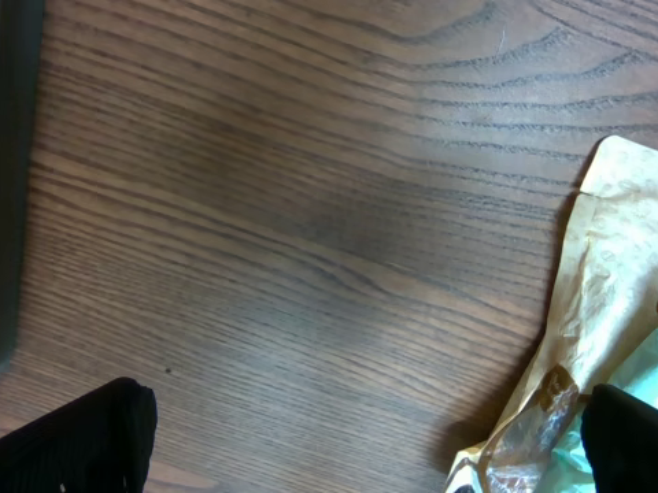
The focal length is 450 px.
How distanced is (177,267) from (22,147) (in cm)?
8.6

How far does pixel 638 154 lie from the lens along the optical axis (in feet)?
0.599

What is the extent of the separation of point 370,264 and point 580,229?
0.318ft

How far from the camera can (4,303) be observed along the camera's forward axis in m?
0.232

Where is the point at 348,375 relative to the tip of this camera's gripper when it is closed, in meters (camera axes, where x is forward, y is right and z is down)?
(0.140, 0.005, 0.034)

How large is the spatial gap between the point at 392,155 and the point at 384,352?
0.100 meters

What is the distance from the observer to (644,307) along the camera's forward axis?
6.94 inches

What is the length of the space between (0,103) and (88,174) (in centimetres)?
4.3

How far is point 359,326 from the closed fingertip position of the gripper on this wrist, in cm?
13.1

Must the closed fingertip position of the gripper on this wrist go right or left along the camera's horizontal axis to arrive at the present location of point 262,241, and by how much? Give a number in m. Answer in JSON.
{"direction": "left", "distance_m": 0.038}

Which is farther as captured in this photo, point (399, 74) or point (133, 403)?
point (399, 74)

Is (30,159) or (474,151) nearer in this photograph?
(474,151)

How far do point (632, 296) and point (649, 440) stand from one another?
5.17 inches

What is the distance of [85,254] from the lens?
0.759ft

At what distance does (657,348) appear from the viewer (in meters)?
0.158

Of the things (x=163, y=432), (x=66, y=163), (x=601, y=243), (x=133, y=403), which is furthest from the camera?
(x=163, y=432)

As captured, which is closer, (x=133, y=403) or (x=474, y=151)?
(x=133, y=403)

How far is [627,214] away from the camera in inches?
7.20

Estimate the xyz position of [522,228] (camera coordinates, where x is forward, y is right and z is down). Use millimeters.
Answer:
(200, 90, -9)

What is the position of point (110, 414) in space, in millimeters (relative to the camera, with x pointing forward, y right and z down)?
(87, -41, 32)

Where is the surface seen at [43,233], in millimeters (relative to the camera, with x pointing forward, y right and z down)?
(231, -142, -6)

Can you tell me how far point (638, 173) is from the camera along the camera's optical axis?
0.183m

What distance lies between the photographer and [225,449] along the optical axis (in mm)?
258

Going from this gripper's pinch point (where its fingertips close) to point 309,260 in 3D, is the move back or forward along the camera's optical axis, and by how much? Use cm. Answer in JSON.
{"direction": "forward", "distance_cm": 12.3}

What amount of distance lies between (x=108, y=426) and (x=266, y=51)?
15.9cm

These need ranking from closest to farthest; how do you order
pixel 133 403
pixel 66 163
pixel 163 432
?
1. pixel 133 403
2. pixel 66 163
3. pixel 163 432

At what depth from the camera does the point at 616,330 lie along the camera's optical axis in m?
0.179
